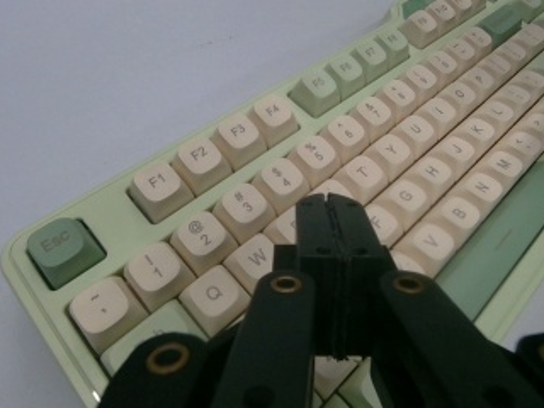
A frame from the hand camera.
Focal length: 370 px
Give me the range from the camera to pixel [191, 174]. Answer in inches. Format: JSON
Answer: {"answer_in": 5.4}
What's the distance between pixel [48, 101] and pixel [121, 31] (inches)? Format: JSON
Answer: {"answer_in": 2.8}
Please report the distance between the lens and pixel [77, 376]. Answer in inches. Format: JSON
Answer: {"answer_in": 4.2}
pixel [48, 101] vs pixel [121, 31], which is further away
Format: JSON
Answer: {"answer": "pixel [121, 31]"}
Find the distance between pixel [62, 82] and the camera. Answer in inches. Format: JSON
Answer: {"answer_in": 8.4}
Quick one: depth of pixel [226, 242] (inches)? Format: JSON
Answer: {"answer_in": 4.9}
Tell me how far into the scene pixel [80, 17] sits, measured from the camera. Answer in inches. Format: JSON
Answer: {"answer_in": 9.9}
